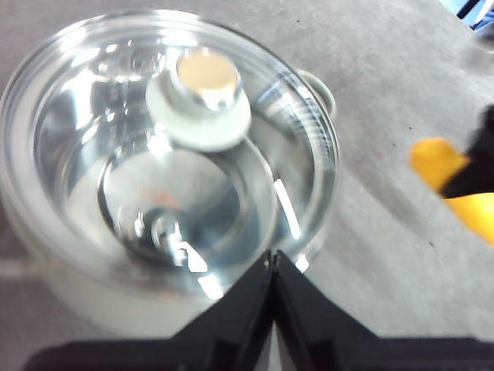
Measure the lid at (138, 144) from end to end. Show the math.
True size ≈ 23.1 cm
Opposite edges: (0, 110), (333, 193)
Size in the image = √((333 − 0)² + (193 − 110)²) = 343 px
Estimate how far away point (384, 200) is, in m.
0.496
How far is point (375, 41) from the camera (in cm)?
65.3
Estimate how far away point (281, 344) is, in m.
0.107
